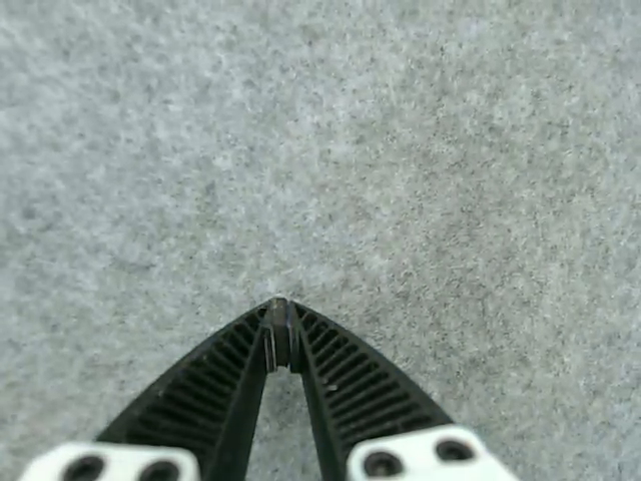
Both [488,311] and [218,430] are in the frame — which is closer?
[218,430]

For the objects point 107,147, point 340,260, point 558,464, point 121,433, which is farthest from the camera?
point 558,464

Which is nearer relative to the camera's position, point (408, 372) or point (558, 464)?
point (408, 372)

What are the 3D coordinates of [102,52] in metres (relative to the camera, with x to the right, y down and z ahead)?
(-0.053, -0.047, 0.118)

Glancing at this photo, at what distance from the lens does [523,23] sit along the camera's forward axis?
0.494 feet

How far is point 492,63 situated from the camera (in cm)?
14.9

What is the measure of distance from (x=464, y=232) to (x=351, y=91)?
59mm

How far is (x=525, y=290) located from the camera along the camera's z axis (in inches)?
6.35

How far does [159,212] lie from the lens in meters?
0.125

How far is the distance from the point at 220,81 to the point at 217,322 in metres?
0.068

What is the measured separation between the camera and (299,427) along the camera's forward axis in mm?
141

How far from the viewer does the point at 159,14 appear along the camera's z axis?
0.395 ft

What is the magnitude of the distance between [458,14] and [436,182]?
2.08 inches

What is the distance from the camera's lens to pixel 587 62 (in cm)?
15.9

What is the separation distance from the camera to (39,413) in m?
0.121

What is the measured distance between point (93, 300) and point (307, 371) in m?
0.061

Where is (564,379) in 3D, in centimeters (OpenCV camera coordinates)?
(9.4, 5.3, 17.0)

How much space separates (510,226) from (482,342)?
41mm

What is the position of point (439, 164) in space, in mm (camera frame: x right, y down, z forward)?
(41, -23, 147)

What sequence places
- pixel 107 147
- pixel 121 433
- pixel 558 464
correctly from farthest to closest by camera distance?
pixel 558 464 → pixel 107 147 → pixel 121 433

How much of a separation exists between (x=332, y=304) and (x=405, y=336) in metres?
0.028

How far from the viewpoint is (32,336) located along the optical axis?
119 mm
